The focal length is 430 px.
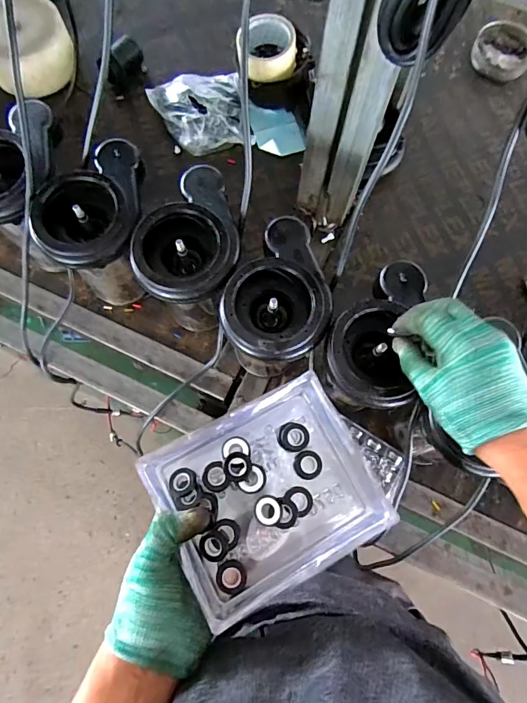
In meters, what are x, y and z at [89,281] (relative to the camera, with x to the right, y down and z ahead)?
(-0.251, -0.102, 0.621)

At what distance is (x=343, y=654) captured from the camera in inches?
12.39

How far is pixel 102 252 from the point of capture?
49.0 centimetres

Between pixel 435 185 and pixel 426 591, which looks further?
pixel 426 591

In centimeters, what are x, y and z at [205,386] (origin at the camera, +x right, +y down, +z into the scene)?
(-8.4, 5.0, 62.5)

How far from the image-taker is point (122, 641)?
0.315m

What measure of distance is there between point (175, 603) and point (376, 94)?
524 mm

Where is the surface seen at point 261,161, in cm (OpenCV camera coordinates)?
(-0.3, -32.3, 72.9)

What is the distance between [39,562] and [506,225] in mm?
1456

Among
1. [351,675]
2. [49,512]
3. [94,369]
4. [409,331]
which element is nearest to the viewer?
[351,675]

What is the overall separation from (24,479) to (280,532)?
1268 mm

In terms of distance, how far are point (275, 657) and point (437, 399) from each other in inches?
9.51

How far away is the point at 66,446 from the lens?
1.388m

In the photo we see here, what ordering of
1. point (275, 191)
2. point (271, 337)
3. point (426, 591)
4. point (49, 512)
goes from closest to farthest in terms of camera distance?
point (271, 337) < point (275, 191) < point (426, 591) < point (49, 512)

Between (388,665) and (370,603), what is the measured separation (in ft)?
0.541

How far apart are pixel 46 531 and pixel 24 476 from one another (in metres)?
0.187

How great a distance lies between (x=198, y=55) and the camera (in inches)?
32.66

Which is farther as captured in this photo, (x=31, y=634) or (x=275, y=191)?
(x=31, y=634)

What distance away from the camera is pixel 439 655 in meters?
0.372

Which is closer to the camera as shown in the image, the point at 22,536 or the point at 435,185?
the point at 435,185

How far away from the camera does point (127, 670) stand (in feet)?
1.026

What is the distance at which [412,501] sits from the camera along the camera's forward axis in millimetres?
596

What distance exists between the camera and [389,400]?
44.7 centimetres
